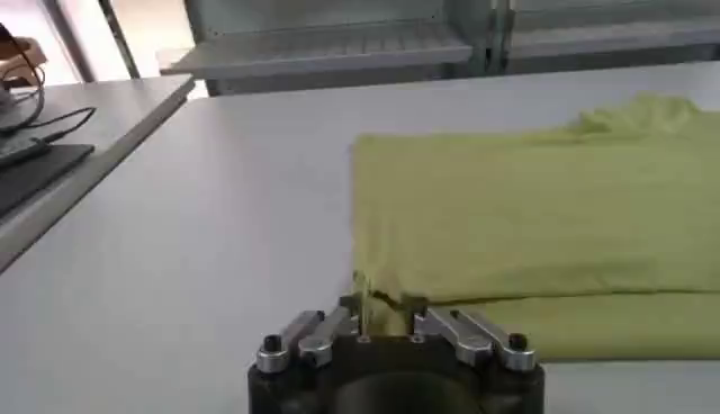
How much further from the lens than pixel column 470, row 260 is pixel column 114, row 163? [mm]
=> Around 220 mm deeper.
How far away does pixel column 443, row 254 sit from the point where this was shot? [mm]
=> Pixel column 443, row 254 sits about 293 mm away.
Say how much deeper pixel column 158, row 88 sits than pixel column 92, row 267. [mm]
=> The gap is 392 mm.
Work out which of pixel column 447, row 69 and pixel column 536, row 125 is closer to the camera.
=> pixel column 536, row 125
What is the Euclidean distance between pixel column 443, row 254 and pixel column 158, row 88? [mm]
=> Estimated: 676 mm.
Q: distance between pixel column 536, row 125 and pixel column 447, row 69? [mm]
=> 948 mm
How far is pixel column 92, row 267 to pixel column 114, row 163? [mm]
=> About 243 mm.
